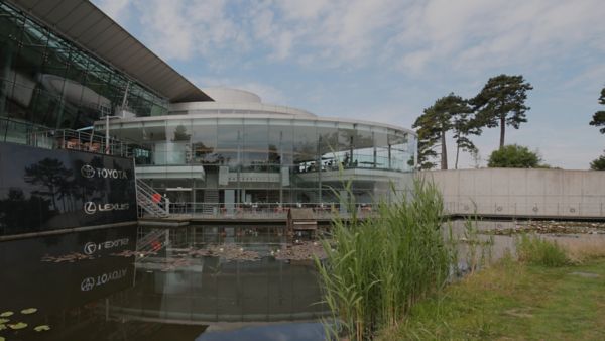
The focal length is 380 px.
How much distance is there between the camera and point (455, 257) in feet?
20.3

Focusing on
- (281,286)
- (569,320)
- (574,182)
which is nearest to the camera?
(569,320)

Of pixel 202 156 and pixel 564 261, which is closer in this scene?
pixel 564 261

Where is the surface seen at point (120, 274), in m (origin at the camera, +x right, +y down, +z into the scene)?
(-4.08, 2.34, 8.62)

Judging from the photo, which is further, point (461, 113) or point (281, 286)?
point (461, 113)

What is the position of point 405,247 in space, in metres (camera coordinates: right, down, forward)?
(1.37, 1.02, 5.09)

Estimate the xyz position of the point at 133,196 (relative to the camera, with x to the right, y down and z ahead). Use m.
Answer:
(-9.37, 1.43, 21.34)

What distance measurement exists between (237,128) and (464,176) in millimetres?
21749

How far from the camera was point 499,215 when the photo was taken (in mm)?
30484

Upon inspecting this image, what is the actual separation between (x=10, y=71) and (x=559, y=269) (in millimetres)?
23625

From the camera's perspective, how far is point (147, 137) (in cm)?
2739

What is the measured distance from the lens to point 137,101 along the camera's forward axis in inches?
1225

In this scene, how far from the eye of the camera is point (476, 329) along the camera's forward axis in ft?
14.9

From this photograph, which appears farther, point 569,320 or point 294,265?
point 294,265

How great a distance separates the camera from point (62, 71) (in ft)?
73.5

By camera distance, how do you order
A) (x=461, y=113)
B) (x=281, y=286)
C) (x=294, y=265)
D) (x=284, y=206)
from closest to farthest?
(x=281, y=286) → (x=294, y=265) → (x=284, y=206) → (x=461, y=113)

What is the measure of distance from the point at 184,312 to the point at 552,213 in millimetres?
34549

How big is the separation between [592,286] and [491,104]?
43.2 metres

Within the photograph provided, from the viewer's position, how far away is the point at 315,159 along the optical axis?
88.2 ft

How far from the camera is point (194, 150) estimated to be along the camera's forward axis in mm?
26250

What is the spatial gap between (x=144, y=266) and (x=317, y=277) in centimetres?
434

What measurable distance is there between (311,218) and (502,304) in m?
12.9

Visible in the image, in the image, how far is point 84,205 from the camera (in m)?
17.3
